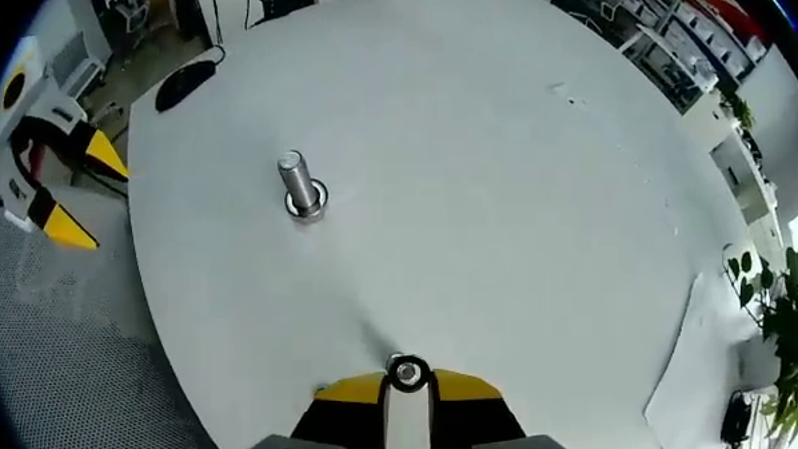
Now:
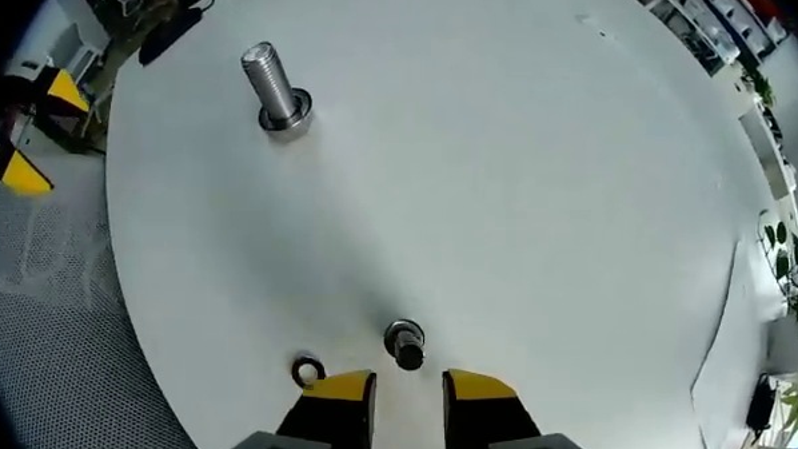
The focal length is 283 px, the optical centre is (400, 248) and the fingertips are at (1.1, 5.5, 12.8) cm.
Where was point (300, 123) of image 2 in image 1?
[319, 211]
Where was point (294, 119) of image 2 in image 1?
[314, 209]
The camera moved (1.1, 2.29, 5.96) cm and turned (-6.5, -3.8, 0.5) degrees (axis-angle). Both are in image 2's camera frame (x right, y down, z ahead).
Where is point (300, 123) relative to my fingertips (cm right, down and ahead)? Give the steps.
Same point in image 1: (319, 211)
Lens distortion: too large to triangulate
Estimated depth ≈ 15.3 cm
Right of the camera ≈ -6.1 cm
Down from the camera ≈ -7.6 cm
Offset = (right, down, depth) − fingertips = (-6.1, -7.6, 15.3) − (1.1, 5.5, 12.8) = (-7.2, -13.1, 2.5) cm
Between the fingers? no
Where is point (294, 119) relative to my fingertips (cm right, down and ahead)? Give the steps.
Same point in image 1: (314, 209)
Lens distortion: too large to triangulate
Estimated depth ≈ 15.1 cm
Right of the camera ≈ -6.5 cm
Down from the camera ≈ -7.9 cm
Offset = (right, down, depth) − fingertips = (-6.5, -7.9, 15.1) − (1.1, 5.5, 12.8) = (-7.6, -13.4, 2.3) cm
Between the fingers? no
